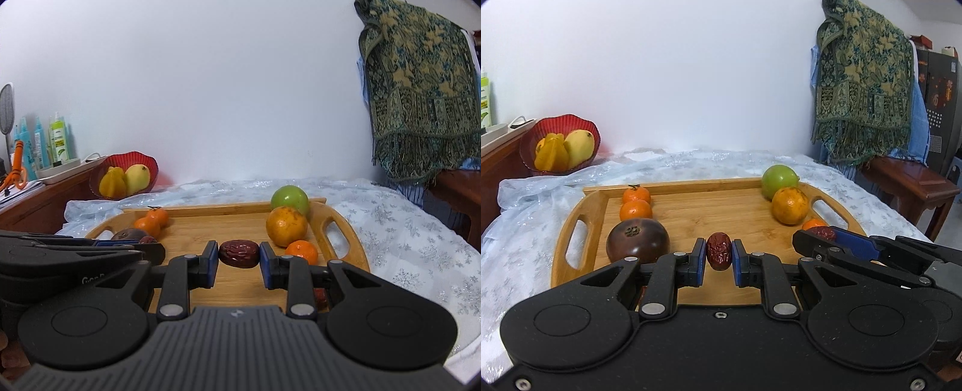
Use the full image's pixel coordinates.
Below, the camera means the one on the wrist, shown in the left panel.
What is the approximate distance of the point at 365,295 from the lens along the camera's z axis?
5.8 cm

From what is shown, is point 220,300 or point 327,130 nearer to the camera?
point 220,300

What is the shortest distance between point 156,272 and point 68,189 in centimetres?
58.6

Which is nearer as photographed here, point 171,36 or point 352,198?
point 352,198

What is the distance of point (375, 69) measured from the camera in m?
0.534

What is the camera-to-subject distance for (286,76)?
24.04 inches

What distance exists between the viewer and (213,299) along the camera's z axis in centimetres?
20.4

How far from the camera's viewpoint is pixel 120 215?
355mm

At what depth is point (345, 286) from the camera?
0.067m

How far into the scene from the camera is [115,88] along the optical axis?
0.649m

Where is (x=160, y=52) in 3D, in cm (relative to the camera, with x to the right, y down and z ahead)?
(-25.7, -46.3, 60.4)

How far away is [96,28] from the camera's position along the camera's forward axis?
56.8 cm

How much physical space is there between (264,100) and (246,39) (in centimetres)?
20.9

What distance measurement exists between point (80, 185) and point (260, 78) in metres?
0.624

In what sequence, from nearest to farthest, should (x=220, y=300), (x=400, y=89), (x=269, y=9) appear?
(x=220, y=300)
(x=400, y=89)
(x=269, y=9)

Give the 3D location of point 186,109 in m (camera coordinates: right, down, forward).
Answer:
(-0.165, -0.259, 0.665)

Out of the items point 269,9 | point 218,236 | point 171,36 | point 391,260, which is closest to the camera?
point 391,260

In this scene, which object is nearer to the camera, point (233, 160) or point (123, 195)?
point (123, 195)

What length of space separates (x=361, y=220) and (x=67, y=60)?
1135 millimetres

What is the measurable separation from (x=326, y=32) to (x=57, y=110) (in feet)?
3.548

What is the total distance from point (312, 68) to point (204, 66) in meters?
0.339

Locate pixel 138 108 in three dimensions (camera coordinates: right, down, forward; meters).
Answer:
(-0.337, -0.282, 0.670)

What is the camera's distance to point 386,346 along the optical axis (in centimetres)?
3.5
